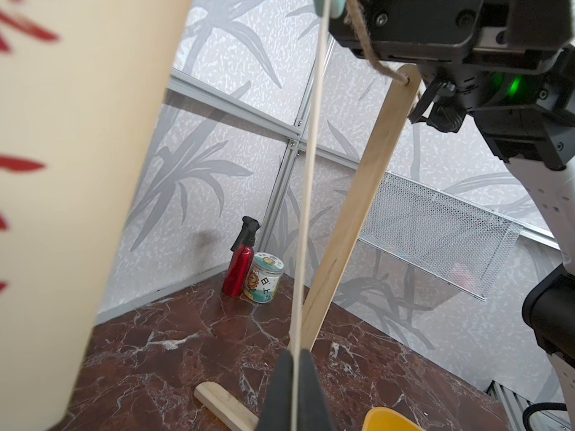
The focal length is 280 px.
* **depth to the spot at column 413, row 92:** 8 inches
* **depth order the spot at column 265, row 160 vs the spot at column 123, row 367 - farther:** the spot at column 265, row 160
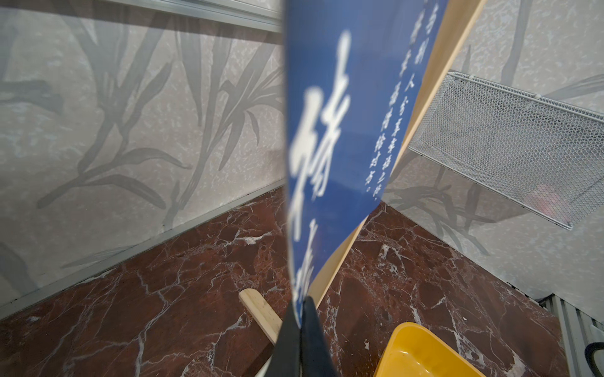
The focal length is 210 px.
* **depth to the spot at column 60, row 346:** 11 inches
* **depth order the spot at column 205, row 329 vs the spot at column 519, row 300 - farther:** the spot at column 519, row 300
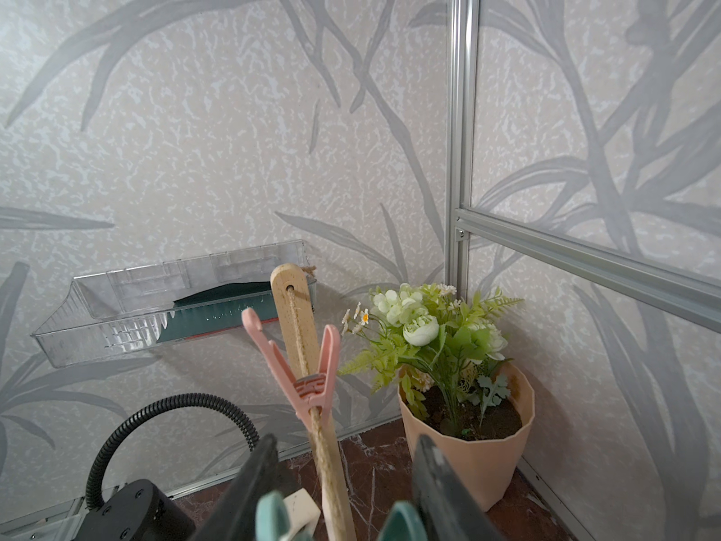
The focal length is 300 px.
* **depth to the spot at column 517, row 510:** 19 inches
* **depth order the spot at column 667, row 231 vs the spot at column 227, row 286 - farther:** the spot at column 227, row 286
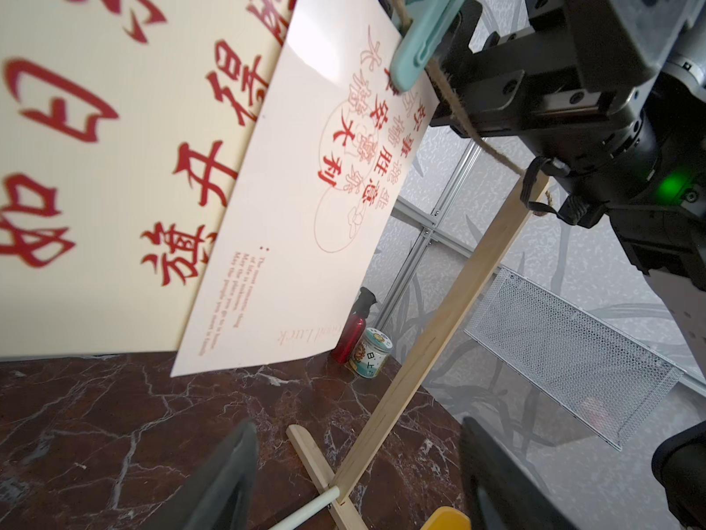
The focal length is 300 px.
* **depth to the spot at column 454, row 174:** 35 inches
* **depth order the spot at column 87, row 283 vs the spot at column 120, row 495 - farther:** the spot at column 120, row 495
